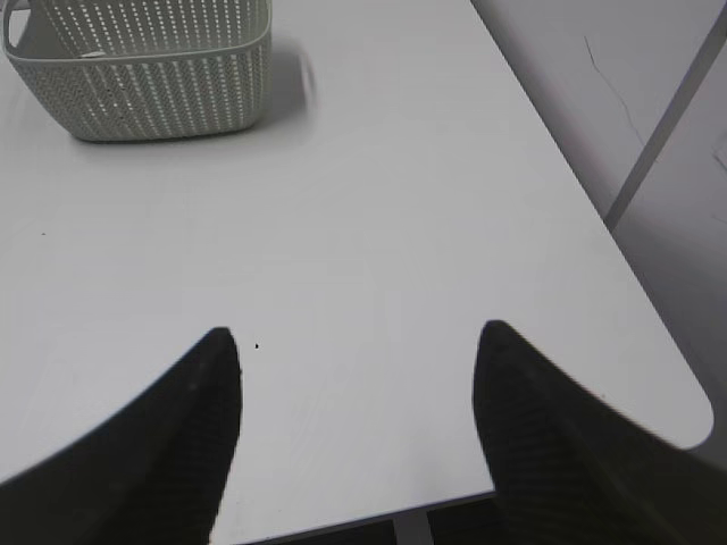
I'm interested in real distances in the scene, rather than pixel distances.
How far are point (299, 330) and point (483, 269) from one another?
14.2 centimetres

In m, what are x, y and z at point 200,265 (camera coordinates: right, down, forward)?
(-0.122, 0.010, 0.412)

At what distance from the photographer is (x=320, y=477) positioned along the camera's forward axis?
32.3 centimetres

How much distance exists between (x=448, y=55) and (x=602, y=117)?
179 mm

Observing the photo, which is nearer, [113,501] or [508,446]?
[113,501]

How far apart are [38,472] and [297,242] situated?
357 millimetres

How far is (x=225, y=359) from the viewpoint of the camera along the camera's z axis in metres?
0.106

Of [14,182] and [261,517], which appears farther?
[14,182]

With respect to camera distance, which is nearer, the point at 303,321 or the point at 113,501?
the point at 113,501

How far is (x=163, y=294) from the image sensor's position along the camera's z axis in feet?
1.299

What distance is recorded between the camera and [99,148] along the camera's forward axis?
1.597ft

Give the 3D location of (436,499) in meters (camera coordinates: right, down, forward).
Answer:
(0.040, 0.140, 0.317)

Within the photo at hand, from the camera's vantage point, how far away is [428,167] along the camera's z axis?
477 mm

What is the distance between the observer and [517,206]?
452 millimetres

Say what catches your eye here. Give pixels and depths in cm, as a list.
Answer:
- green basket (142,69): 42.2 cm

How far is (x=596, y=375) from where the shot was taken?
0.364m

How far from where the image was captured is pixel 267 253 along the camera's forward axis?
419mm

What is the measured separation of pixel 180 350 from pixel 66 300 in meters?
0.094
